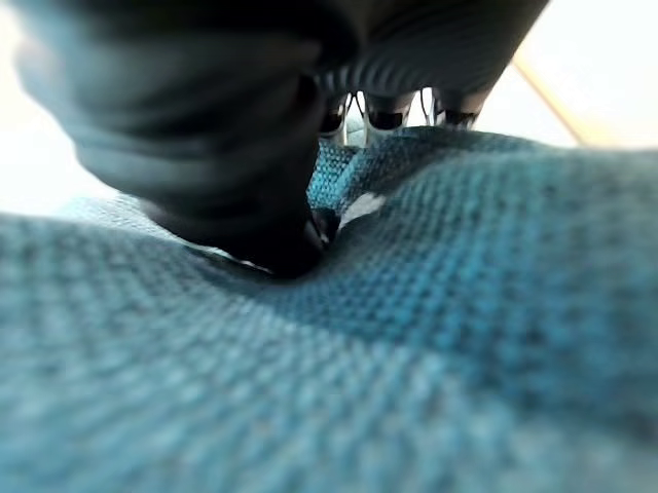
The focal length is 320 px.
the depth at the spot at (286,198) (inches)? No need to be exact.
3 in
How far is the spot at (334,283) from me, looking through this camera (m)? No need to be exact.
0.07 m
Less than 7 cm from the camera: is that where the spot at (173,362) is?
yes
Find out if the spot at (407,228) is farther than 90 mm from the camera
no
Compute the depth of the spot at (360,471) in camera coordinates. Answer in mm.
39 mm
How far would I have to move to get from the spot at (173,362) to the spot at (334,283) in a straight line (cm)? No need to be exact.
3 cm
